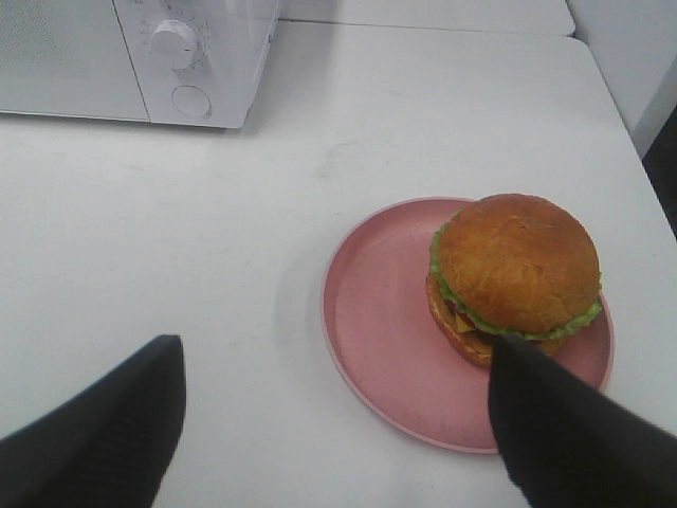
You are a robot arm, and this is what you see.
What's the depth to the burger at x=515, y=273?
Answer: 326 millimetres
Now determine: the point at x=68, y=60 or the pink plate at x=380, y=328, which is farther from the camera?
Answer: The point at x=68, y=60
Order the point at x=371, y=260 and the point at x=327, y=163 by distance to the camera: which is closest?
Answer: The point at x=371, y=260
Pick the nearer of the point at x=152, y=275 and the point at x=425, y=177.
Answer: The point at x=152, y=275
Could you estimate how far the point at x=543, y=372 is from the camera?
Answer: 99 millimetres
How far away does the point at x=67, y=42 sit from the point where this was shot?
Answer: 466 millimetres
Estimate, in the real 3D scene, the distance from the point at x=327, y=163 to the burger at x=515, y=273.
Answer: 246 millimetres
